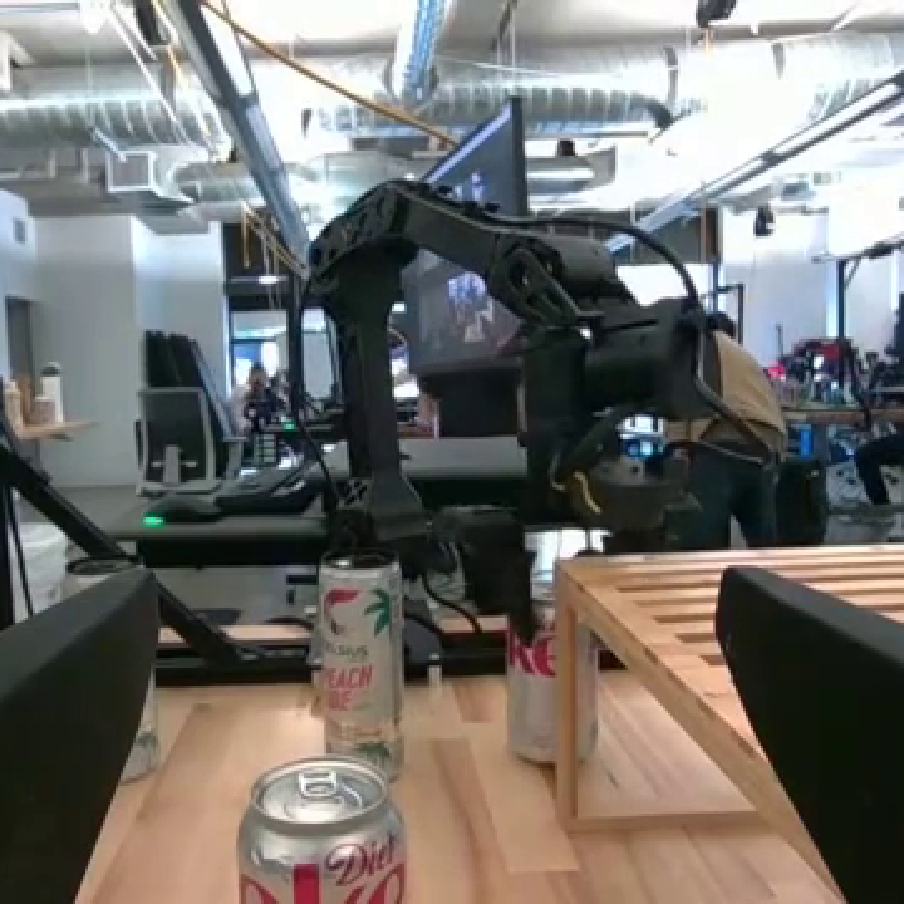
1. how far in front of the tool tip is the can @ (x=317, y=842), along the approach
I need it in meters.
0.128 meters.
2. How far vertically does the can @ (x=317, y=842) sit from the gripper's forward line, in the gripper's own frame in meters?
Down: 0.177 meters.
3. Left or right: where is the can @ (x=317, y=842) relative to the jaws?
Left.
